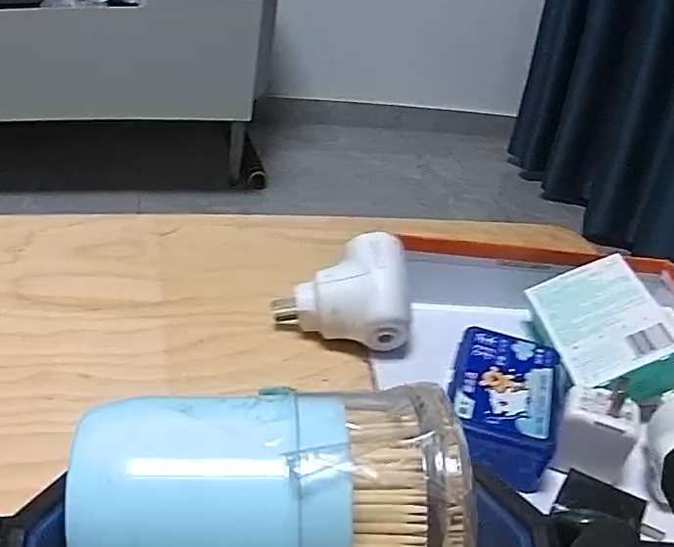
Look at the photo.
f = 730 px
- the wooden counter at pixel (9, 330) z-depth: 37.1 cm.
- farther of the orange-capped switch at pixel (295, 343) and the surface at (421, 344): Not in frame.
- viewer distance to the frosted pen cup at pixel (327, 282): Not found.
